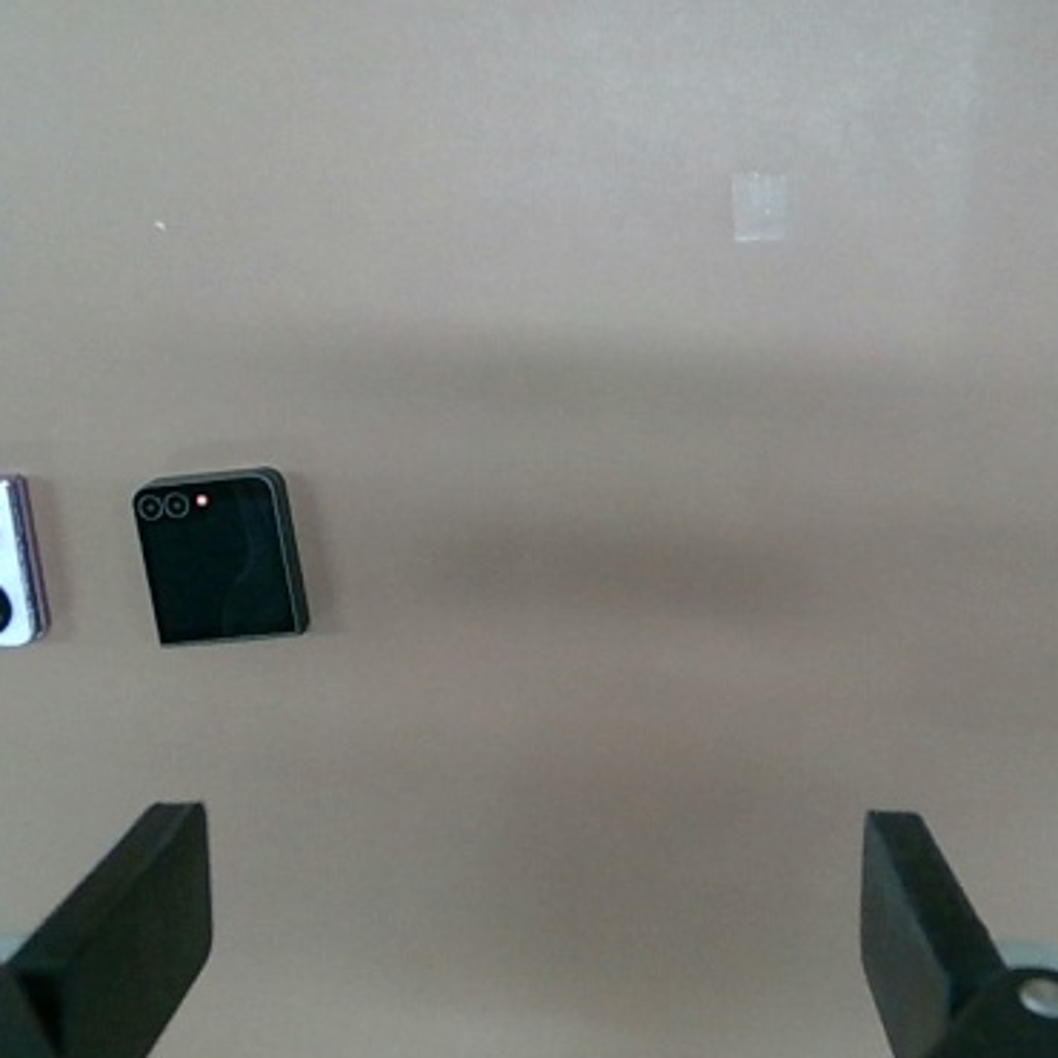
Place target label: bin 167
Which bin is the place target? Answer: The place target is bin 167.
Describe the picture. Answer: A view from a gripper camera shows a bare beige-grey surface with a small black phone on the left, part of a light-coloured device beside it, a small clear patch near the top right, and two dark jaws at the bottom.
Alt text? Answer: A dark square flip phone lies on a plain beige-grey surface, with a pale device cut off at the left edge and gripper jaws in the lower corners.
Before I do anything, I need to know how wide the small square black folded phone at <218, 559> is. Answer: 0.076 meters
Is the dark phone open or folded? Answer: The dark phone is folded shut.
